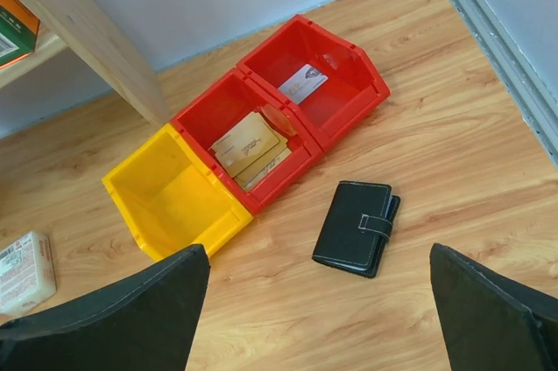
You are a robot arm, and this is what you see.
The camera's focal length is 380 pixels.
the card holder seen at [356, 227] from gripper fingertips:
286 mm
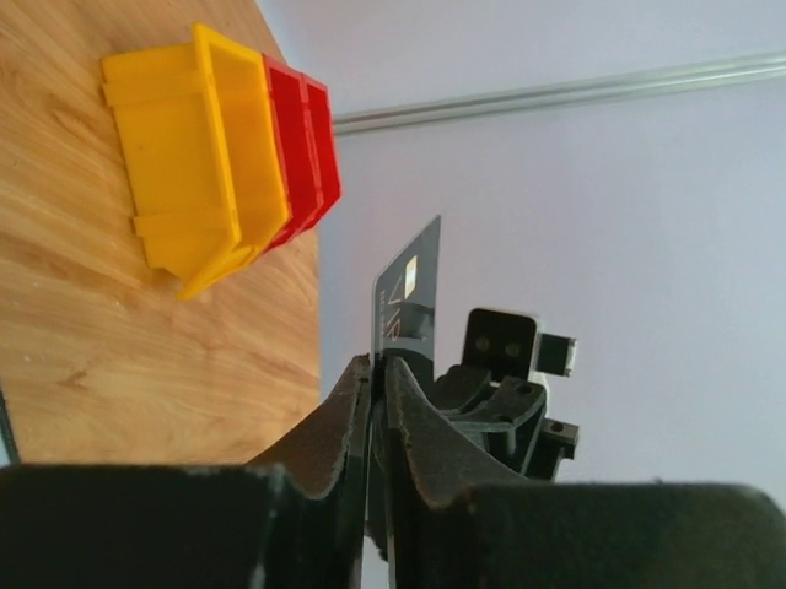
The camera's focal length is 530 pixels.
the yellow bin seen at [184, 91] from gripper fingertips:
277 mm
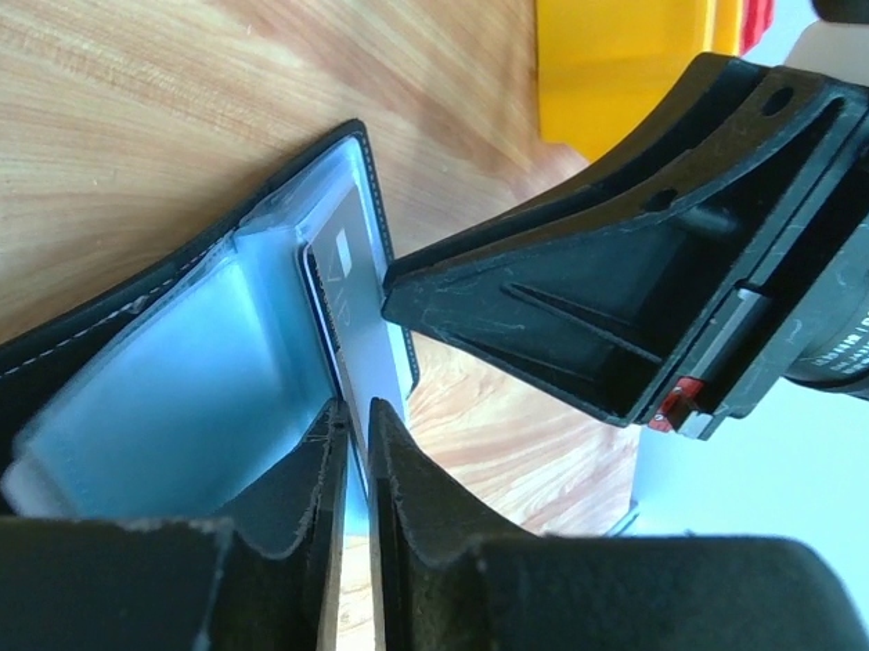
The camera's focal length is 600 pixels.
the yellow bin seen at [617, 44] from gripper fingertips:
224 mm
